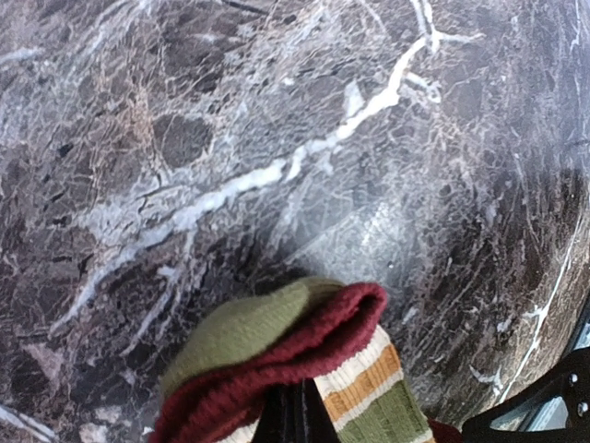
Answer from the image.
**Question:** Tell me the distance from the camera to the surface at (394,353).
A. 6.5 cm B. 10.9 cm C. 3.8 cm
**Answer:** B.

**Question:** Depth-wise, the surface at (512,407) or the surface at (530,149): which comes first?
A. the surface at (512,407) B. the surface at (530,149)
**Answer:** A.

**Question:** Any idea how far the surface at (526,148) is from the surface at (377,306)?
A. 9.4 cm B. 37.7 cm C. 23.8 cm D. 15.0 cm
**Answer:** D.

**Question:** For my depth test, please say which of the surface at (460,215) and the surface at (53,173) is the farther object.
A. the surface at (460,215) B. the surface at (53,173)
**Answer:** A.

